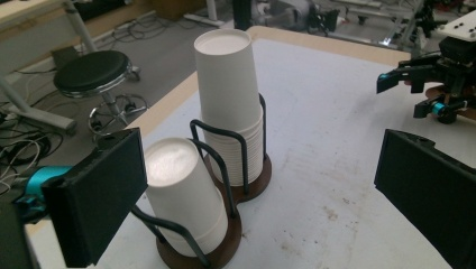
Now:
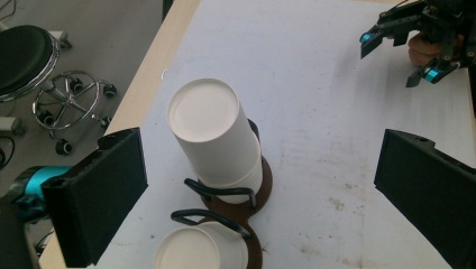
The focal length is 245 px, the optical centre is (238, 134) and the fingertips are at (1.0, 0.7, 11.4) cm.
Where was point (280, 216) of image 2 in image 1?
[269, 210]
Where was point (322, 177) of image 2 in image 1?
[321, 187]
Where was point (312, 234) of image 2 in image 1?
[297, 235]
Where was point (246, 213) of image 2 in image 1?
[237, 196]
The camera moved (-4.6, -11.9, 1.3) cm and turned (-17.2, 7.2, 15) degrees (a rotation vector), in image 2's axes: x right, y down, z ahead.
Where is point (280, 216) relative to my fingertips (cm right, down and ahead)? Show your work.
Match in image 1: (269, 210)
Lens distortion: small
With the camera's turn undone = (269, 210) rotated by (17.2, -7.2, -15) degrees = (246, 128)
Parallax in y = 128 - 216 = -88 px
Pixels from centre = 128 - 134 = -6 px
Depth = (focal length · move down - pixels from centre · move ahead) / parallax = (245 · (-11.9) - (-6) · 1.3) / (-88) = (-2915.5 - (-7.8)) / (-88) = -2907.7 / (-88) = 33.0 cm
Right of the camera = (x - centre x) · depth / focal length = (280 - 238) · 33.0 / 245 = 5.7 cm
Down from the camera = (y - centre y) · depth / focal length = (216 - 134) · 33.0 / 245 = 11.0 cm
Offset = (right, down, depth) - fingertips = (5.7, 11.0, 33.0) - (1.0, 0.7, 11.4) = (4.7, 10.3, 21.6) cm
Would the fingertips close on that exact spot? no
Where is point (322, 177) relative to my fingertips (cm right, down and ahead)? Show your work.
Match in image 1: (321, 187)
Lens distortion: small
With the camera's turn undone = (321, 187) rotated by (17.2, -7.2, -15) degrees = (289, 94)
Parallax in y = 94 - 177 = -83 px
Pixels from centre = 94 - 134 = -40 px
Depth = (focal length · move down - pixels from centre · move ahead) / parallax = (245 · (-11.9) - (-40) · 1.3) / (-83) = (-2915.5 - (-52)) / (-83) = -2863.5 / (-83) = 34.5 cm
Right of the camera ≈ 12.0 cm
Down from the camera ≈ 6.2 cm
Offset = (right, down, depth) - fingertips = (12.0, 6.2, 34.5) - (1.0, 0.7, 11.4) = (11.0, 5.5, 23.1) cm
Would the fingertips close on that exact spot? no
